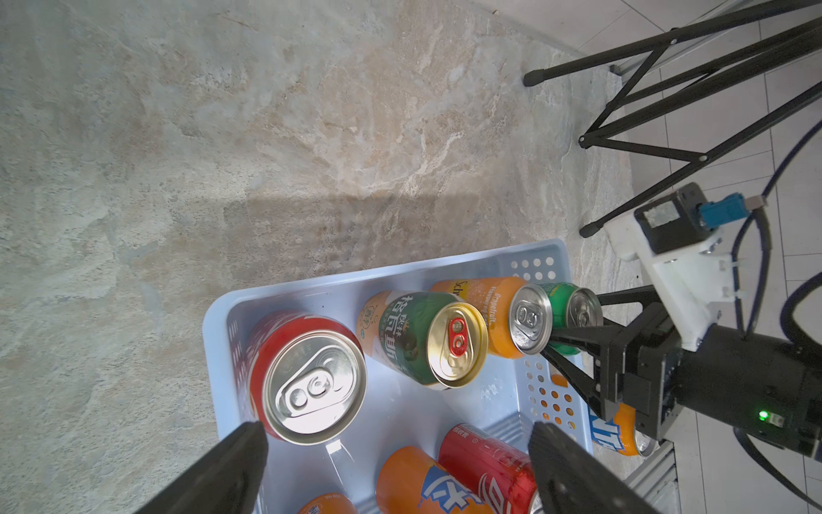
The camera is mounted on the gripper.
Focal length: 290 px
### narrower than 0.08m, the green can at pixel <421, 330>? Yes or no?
Yes

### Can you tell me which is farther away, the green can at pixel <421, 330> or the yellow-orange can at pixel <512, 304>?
The yellow-orange can

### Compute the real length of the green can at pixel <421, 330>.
Around 0.110m

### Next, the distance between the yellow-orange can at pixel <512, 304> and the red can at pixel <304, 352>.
Around 0.153m

